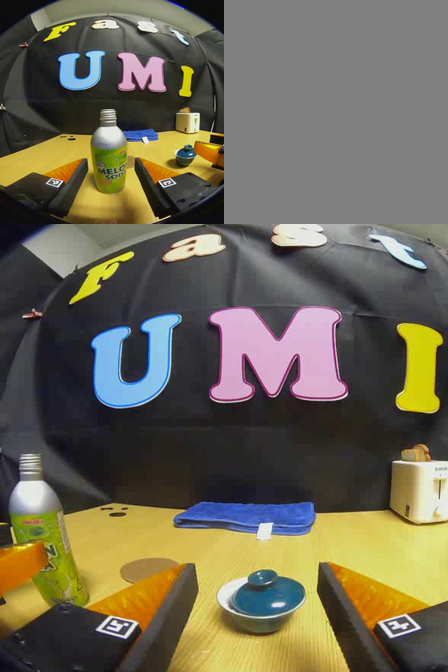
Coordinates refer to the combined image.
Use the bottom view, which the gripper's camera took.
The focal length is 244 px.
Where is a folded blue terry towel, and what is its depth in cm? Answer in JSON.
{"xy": [246, 516], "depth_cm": 61.9}
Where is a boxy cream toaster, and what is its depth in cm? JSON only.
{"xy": [423, 490], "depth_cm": 49.6}
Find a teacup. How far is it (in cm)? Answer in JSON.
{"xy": [260, 603], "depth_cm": 17.6}
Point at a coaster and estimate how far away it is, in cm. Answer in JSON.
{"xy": [147, 569], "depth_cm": 31.6}
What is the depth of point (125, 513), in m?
0.69
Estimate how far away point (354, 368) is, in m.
0.62
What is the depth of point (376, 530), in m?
0.52
